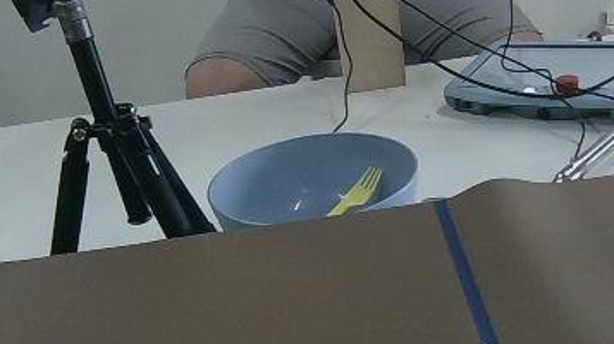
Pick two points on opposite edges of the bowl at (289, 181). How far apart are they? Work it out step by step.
Actual size ≈ 19.5 cm
Edges: (209, 192), (416, 161)
Apparent size = sqrt((416 - 209)^2 + (192 - 161)^2) = 209 px
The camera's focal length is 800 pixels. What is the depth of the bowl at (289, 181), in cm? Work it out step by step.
Distance from the camera = focal length * actual size / apparent size = 800 * 19.5 / 209 = 74.6 cm
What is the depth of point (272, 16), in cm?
143.1
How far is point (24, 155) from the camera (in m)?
1.17
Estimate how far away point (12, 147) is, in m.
1.21
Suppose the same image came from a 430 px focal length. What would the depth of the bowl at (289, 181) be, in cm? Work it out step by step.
Distance from the camera = focal length * actual size / apparent size = 430 * 19.5 / 209 = 40.1 cm
